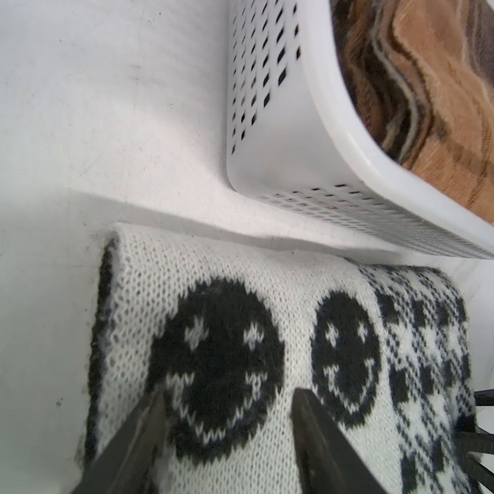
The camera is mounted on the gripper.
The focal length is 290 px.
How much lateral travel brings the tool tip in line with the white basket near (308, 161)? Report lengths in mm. 40 millimetres right.
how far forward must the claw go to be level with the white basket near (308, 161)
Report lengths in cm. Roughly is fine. 6 centimetres.
